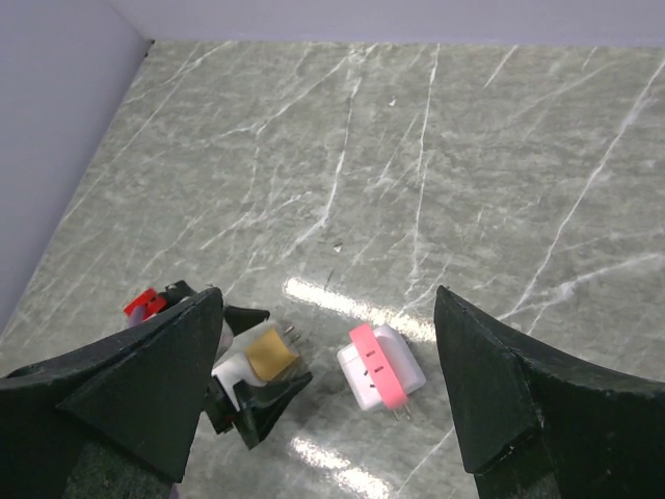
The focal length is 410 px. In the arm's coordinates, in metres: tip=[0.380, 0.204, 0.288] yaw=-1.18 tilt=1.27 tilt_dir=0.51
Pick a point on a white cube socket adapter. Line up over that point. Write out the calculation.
White cube socket adapter: at (409, 374)
Where the gripper would land: (444, 365)
Error right in the image ≈ -0.025 m
Error up in the image ≈ -0.010 m
Image right, in the arm's axes = (cos(yaw), sin(yaw)) = (cos(-1.18), sin(-1.18)) = (0.381, -0.925)
Image up, in the arm's axes = (-sin(yaw), cos(yaw)) = (0.925, 0.381)
Move = error right × image right + error up × image up = -0.025 × (0.381, -0.925) + (-0.010) × (0.925, 0.381) = (-0.019, 0.019) m
Target = tip + move = (0.380, 0.204) + (-0.019, 0.019) = (0.361, 0.223) m
Distance to move = √((-0.019)² + 0.019²) = 0.027 m
Lined up to begin with (within 0.02 m)? 0.027 ≥ 0.02, so no
